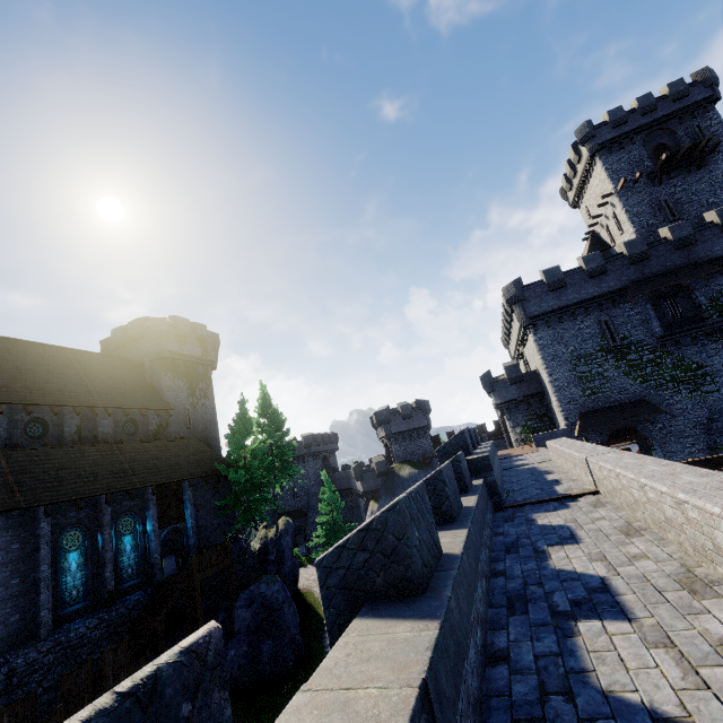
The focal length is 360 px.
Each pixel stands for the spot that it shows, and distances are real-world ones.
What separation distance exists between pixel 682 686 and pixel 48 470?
1017 inches

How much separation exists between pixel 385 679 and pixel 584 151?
48132 millimetres

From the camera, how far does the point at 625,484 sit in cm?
766

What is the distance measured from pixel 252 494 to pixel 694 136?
49943mm

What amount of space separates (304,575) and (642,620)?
3938cm

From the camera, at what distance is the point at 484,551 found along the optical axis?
6.71 metres

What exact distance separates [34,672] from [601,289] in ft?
134

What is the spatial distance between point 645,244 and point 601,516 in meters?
28.3

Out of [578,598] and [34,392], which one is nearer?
[578,598]

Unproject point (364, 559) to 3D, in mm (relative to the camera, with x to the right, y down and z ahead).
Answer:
(32, 2224, 4055)

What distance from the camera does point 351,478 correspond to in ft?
170

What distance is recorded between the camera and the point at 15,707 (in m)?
12.5

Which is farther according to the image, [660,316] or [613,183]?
[613,183]

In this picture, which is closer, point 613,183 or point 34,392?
point 34,392

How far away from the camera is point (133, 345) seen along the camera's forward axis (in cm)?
3259

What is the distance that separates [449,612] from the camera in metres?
3.42

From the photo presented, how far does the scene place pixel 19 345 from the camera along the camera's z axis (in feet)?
80.4

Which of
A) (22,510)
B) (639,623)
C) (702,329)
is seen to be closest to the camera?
(639,623)

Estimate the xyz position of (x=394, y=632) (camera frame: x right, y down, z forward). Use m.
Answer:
(0.29, 2.37, 3.17)

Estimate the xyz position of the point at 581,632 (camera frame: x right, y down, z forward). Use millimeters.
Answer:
(2633, 3242, 4332)

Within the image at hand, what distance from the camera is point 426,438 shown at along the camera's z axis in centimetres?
4534

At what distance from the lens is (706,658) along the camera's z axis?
346 cm

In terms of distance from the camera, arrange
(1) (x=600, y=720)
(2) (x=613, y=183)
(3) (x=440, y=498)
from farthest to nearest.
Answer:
(2) (x=613, y=183) > (3) (x=440, y=498) > (1) (x=600, y=720)
